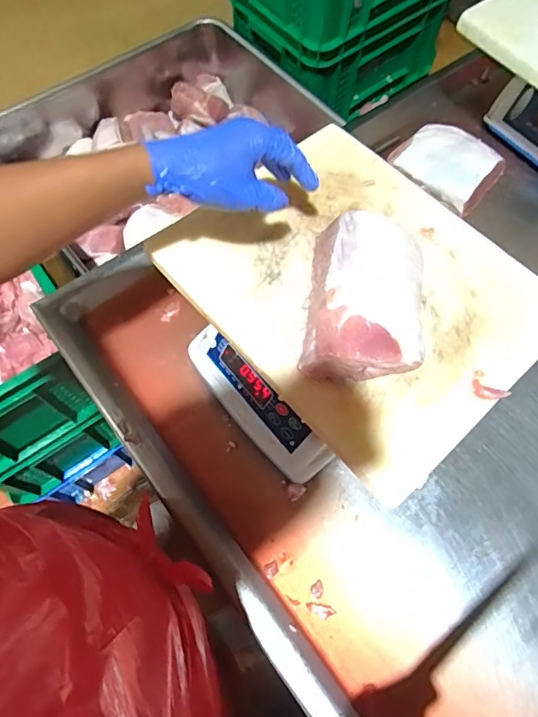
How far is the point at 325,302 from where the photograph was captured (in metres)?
0.449

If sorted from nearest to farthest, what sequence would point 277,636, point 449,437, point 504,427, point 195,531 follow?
point 449,437 → point 277,636 → point 195,531 → point 504,427

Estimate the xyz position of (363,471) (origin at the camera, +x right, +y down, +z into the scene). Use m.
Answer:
(0.086, 0.103, 0.438)

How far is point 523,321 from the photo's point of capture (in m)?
0.509

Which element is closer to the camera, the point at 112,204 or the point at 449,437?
the point at 112,204

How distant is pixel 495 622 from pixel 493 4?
0.878 meters

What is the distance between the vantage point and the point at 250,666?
123.2 centimetres

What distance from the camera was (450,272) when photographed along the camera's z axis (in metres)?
0.536

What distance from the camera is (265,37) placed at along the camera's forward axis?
1.178 m

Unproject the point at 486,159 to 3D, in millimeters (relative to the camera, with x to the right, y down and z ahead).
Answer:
(351, -321, 770)

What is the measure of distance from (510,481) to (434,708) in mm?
274

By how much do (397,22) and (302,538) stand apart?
1248 millimetres

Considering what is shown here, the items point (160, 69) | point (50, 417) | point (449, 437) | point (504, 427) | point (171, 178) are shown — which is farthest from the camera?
point (160, 69)

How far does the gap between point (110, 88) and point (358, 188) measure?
0.929 meters

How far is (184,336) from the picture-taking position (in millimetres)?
676

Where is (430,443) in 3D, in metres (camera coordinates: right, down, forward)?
(0.152, 0.080, 0.450)

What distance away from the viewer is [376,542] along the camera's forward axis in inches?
22.90

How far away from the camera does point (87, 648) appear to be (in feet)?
0.770

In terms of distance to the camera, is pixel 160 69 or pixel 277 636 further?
pixel 160 69

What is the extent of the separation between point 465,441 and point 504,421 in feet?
0.215

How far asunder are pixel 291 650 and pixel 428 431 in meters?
0.277

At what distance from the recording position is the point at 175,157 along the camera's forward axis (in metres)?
0.382

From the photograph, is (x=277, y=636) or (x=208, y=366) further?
(x=208, y=366)
